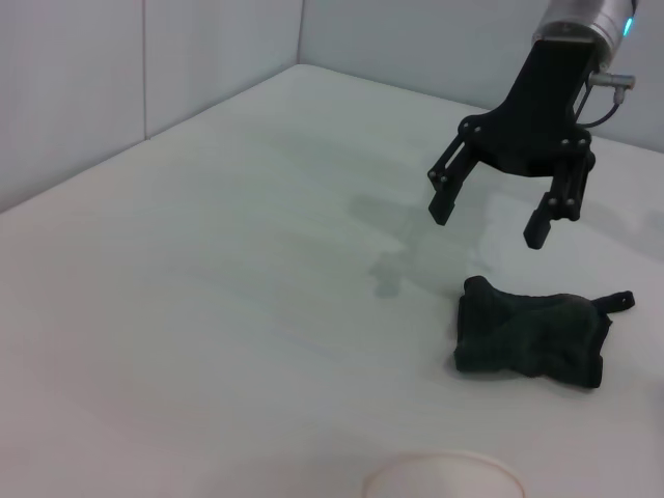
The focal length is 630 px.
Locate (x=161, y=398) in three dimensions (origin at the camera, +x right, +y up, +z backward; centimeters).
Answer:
(-9.3, -8.3, -36.0)

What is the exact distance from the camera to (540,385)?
419 mm

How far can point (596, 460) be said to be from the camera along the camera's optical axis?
1.219 ft

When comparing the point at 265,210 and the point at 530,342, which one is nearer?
the point at 530,342

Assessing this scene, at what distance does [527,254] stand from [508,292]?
7.1 centimetres

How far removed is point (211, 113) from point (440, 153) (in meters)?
0.267

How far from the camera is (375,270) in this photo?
50.4 centimetres

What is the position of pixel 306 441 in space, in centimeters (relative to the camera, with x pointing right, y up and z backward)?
(-1.0, -10.5, -35.0)

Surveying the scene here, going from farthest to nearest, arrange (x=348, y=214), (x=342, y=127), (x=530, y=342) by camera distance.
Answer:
1. (x=342, y=127)
2. (x=348, y=214)
3. (x=530, y=342)

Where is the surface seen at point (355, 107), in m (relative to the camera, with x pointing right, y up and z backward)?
(0.039, 0.187, -0.818)

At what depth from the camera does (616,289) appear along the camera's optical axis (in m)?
0.536

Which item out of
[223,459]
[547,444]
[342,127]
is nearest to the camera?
[223,459]

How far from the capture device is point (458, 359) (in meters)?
0.407

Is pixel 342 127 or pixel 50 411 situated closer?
pixel 50 411

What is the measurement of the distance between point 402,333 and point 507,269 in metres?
0.145

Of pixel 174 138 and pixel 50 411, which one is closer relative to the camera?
pixel 50 411

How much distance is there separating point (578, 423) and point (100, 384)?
0.288 meters

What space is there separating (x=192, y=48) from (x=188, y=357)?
1.300 feet

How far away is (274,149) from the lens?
0.670 metres

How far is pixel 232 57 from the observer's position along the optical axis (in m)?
0.756

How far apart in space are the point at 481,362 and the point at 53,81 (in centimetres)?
38.8

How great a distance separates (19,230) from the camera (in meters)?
0.475

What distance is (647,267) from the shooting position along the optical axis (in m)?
0.577
